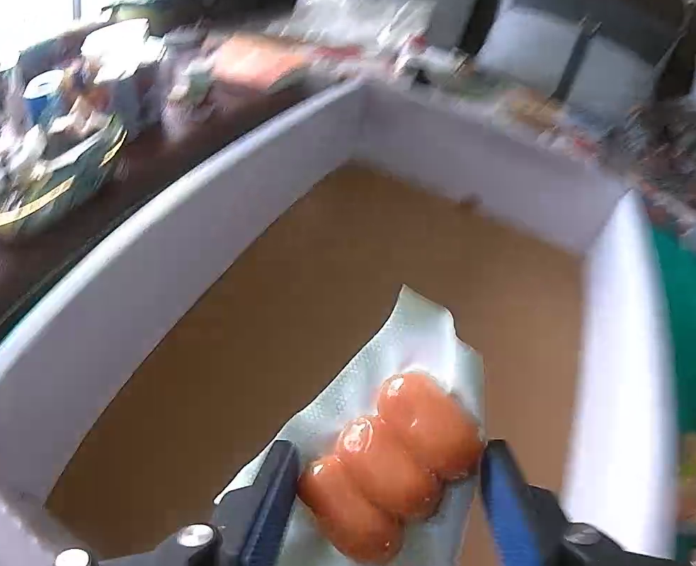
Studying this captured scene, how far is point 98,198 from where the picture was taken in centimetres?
47.2

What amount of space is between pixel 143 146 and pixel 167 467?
519mm

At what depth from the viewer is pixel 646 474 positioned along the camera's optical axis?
0.166m

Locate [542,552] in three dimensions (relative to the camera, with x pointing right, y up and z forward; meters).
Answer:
(0.035, -0.048, 0.062)

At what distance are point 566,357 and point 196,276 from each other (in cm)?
29.1

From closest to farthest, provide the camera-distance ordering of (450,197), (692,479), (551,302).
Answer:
(692,479)
(551,302)
(450,197)

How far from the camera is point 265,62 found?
79.9 centimetres

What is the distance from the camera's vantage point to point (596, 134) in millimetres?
1026

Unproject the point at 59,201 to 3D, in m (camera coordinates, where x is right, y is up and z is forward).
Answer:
(-0.330, 0.103, 0.414)

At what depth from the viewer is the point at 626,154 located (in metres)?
0.976

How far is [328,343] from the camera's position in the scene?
297 millimetres

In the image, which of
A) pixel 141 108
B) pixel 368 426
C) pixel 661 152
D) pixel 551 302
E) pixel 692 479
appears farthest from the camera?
pixel 661 152

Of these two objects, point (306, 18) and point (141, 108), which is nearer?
point (141, 108)

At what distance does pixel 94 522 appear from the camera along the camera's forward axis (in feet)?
0.591

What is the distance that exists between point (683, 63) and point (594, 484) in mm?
1464

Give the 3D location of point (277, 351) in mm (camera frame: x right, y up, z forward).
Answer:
(-47, -45, 284)

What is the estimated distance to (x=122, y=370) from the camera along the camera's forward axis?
0.239 m

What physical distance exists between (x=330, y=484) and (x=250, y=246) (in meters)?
0.266

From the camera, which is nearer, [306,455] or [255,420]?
[306,455]

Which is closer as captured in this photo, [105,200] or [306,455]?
[306,455]

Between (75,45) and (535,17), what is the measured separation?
1.288 m

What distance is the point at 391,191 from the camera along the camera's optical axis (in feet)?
1.429

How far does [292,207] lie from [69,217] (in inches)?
11.12
